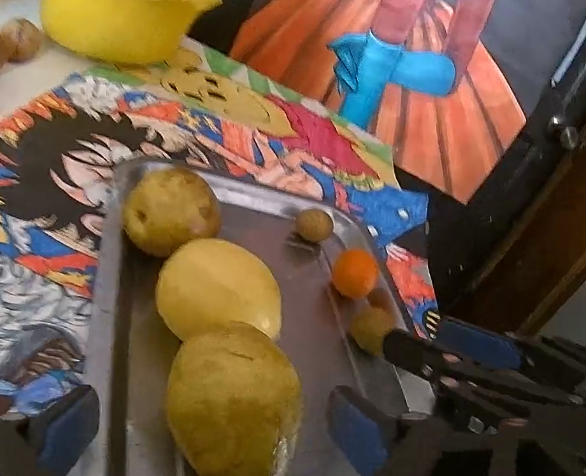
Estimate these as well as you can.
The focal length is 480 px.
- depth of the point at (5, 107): 31.4 centimeters.
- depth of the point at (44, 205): 25.3 centimeters.
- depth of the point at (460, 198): 100.2 centimeters.
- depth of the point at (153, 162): 32.4 centimeters.
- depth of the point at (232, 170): 39.3 centimeters.
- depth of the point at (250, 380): 16.1 centimeters.
